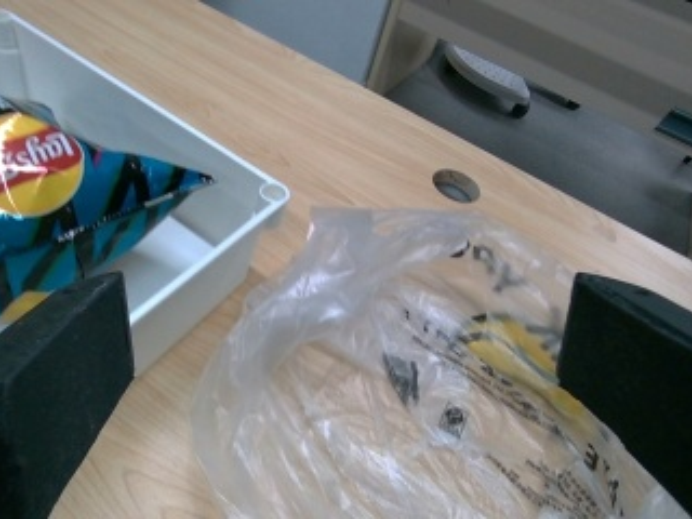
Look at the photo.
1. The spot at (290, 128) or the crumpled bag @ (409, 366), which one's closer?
crumpled bag @ (409, 366)
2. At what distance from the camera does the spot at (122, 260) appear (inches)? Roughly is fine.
13
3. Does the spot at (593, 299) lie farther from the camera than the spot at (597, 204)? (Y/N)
N
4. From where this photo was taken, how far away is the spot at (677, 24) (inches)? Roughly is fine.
46
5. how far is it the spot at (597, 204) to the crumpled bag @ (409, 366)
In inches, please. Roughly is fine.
60
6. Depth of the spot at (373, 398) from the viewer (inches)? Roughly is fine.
12
